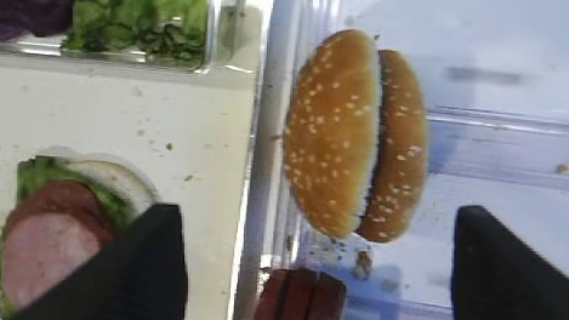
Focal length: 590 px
Would the gripper still be short of the buns located at 356,132 after advancing 8.9 inches in the direction it points? Write 1 for yes and 0 for no. 0
Relative to the TCP, is the buns located at 356,132 off to the right? Write 1 for yes and 0 for no. 1
